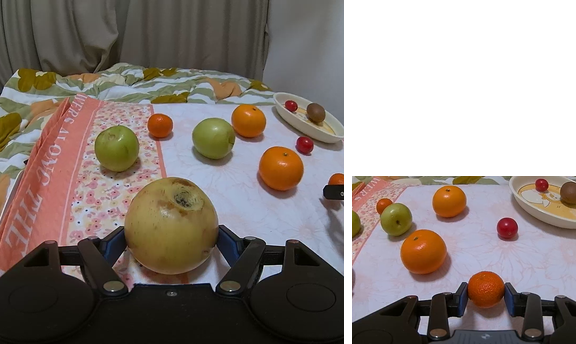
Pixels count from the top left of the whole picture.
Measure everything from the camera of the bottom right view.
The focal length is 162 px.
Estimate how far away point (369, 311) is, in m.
0.152
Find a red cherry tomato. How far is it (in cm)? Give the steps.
Location: (507, 228)
Endpoints: (496, 228), (518, 228)
Size in pixels = 518 − 496 = 22 px
True size ≈ 3.1 cm
Depth = focal length × true size ÷ size in pixels = 162 × 3.1 ÷ 22 = 22.8 cm
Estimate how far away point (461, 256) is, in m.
0.216
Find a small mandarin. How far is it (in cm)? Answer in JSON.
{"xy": [486, 289], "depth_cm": 12.5}
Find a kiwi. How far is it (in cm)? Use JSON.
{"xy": [572, 192], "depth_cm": 28.1}
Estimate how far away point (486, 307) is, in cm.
12.8
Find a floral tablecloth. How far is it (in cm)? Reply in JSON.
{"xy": [548, 262], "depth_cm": 20.9}
